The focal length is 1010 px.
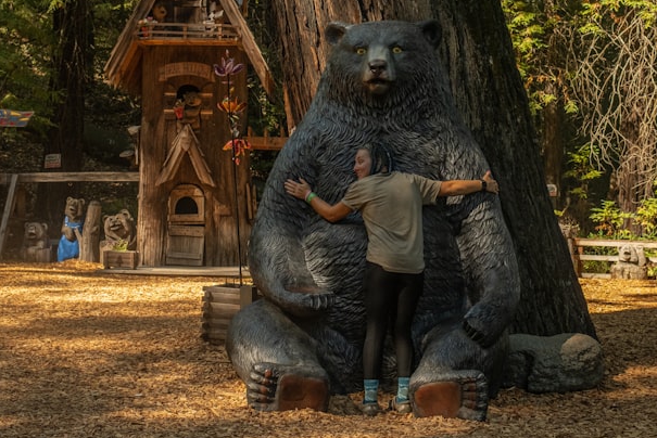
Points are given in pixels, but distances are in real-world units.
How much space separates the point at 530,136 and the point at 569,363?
1522mm

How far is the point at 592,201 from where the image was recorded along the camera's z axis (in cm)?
2100

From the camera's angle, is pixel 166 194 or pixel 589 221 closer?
pixel 166 194

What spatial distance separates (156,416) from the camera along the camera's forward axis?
4.94 m

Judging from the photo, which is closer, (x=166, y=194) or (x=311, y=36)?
(x=311, y=36)

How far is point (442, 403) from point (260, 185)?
13.4 meters

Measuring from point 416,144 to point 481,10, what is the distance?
52.8 inches

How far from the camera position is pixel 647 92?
549 inches

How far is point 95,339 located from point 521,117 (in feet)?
11.2

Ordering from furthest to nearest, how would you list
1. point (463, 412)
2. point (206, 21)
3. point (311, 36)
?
1. point (206, 21)
2. point (311, 36)
3. point (463, 412)

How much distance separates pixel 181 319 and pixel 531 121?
11.9ft

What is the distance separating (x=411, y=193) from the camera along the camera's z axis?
16.2 ft

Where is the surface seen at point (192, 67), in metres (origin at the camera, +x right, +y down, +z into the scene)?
(-1.67, -1.87, 12.50)

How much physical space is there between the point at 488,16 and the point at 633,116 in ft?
27.9

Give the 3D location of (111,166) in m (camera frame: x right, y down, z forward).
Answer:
(-4.10, -1.00, 19.42)

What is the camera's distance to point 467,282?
520cm

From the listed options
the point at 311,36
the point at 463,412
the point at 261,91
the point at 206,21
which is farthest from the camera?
the point at 261,91

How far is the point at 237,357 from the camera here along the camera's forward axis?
530 centimetres

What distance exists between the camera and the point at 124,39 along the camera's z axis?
12.2 metres

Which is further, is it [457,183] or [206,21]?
[206,21]

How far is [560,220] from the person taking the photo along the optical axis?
13.8 metres

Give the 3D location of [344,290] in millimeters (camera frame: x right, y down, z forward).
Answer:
(84, 358, 5156)

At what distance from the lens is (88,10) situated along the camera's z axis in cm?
1617
